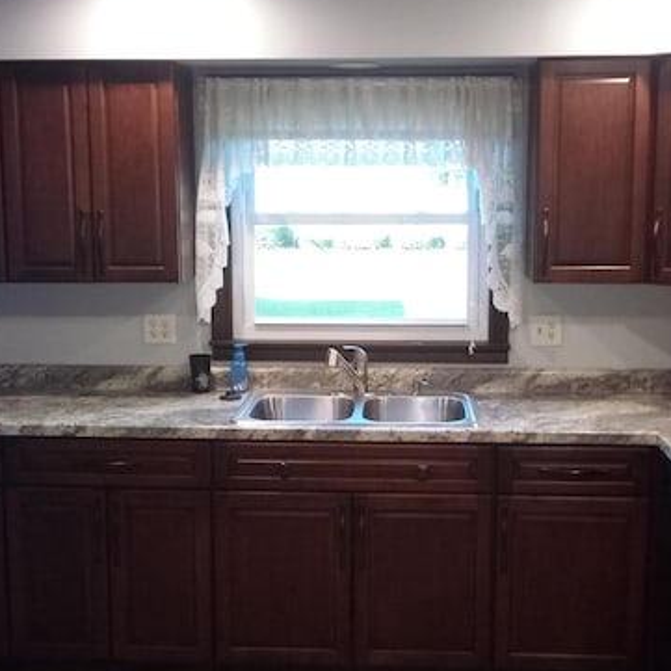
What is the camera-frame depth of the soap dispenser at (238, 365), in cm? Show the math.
Edge pixels: (239, 341), (239, 395)
Real size across the line of sight ≈ 20.8 cm
Size in the image = 395 - 341 = 54 px
Focal length ≈ 840 px
Depth = focal length * real size / size in the image = 840 * 20.8 / 54 = 323.6 cm
